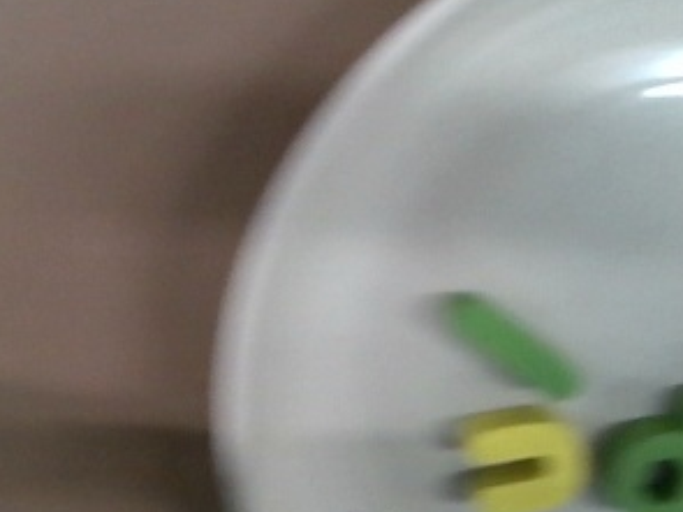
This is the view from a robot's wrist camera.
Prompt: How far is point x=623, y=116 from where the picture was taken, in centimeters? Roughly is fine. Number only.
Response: 19

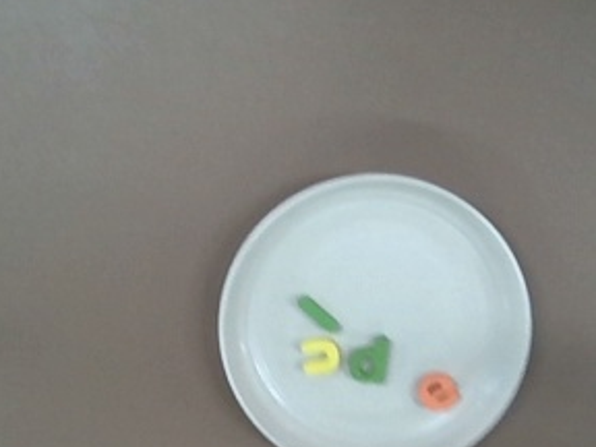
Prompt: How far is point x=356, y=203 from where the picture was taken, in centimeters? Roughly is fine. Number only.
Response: 52

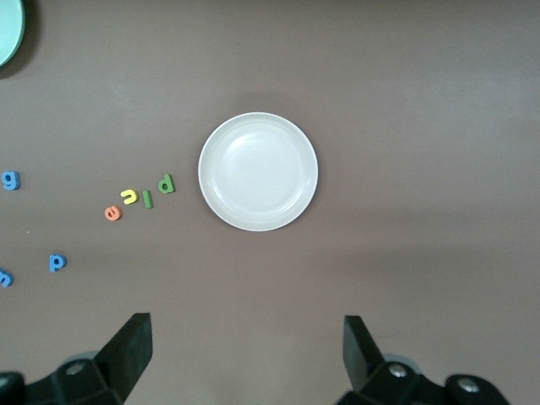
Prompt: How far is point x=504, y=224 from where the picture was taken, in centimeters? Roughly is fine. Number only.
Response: 58

